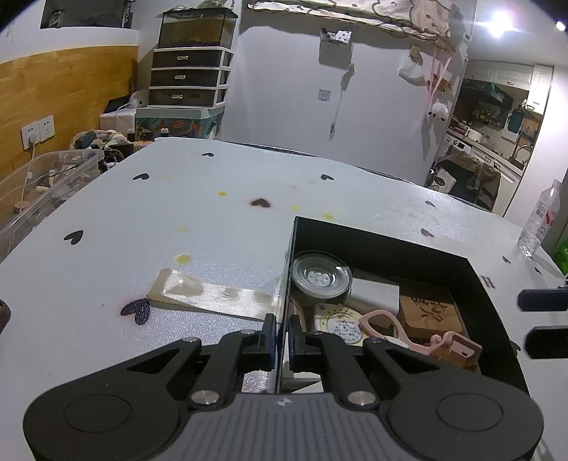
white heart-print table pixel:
(213, 199)
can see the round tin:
YES
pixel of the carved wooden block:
(428, 312)
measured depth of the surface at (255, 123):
1191 mm
